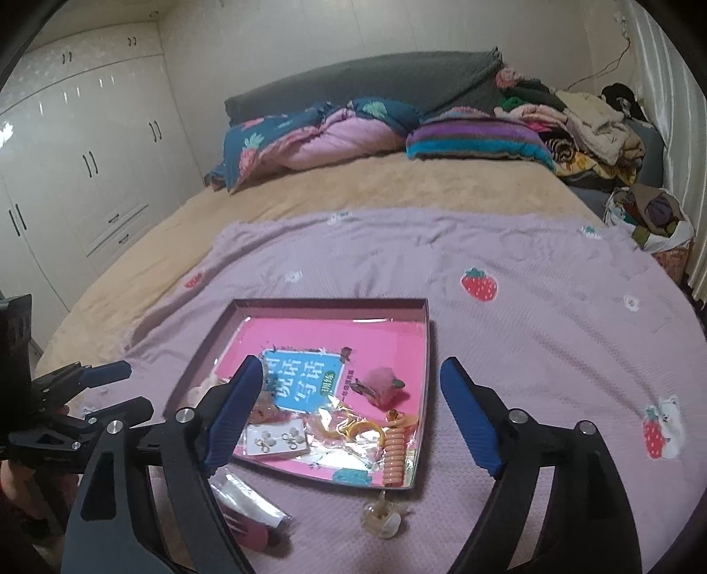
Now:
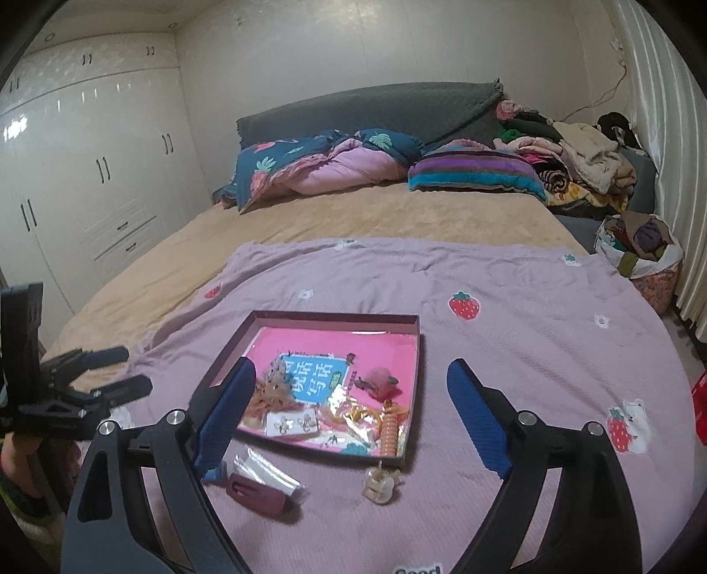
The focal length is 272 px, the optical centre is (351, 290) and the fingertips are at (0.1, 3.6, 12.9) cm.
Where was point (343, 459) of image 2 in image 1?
[338, 486]
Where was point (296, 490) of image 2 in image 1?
[283, 520]
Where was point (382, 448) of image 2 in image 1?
[386, 472]
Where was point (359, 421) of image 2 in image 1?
[356, 436]
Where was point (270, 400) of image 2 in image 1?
[254, 408]
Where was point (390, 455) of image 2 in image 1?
[396, 482]
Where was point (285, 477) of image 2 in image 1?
[270, 505]
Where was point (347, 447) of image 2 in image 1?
[343, 470]
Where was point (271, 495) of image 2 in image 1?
[253, 526]
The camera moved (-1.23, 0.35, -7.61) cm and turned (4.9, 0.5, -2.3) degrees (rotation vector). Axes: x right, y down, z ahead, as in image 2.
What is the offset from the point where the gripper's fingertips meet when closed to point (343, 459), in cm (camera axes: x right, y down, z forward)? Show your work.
Same point in image 1: (338, 486)
Lens distortion: too large to triangulate
Depth by eye ~ 25.6 cm
Right of the camera ~ -0.8 cm
Down from the camera ~ 18.6 cm
From the fingertips = (right, down, depth) - fingertips = (-0.8, 18.6, 25.6) - (0.1, 3.6, 12.9) = (-0.9, 15.0, 12.7) cm
Between the fingers? no
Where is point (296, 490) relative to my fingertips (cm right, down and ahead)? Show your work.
Same point in image 1: (283, 520)
Lens distortion: too large to triangulate
Depth by eye ~ 23.1 cm
Right of the camera ~ -5.9 cm
Down from the camera ~ 21.7 cm
From the fingertips = (right, down, depth) - fingertips = (-5.9, 21.7, 23.1) - (0.1, 3.6, 12.9) = (-6.0, 18.1, 10.2) cm
Between the fingers? no
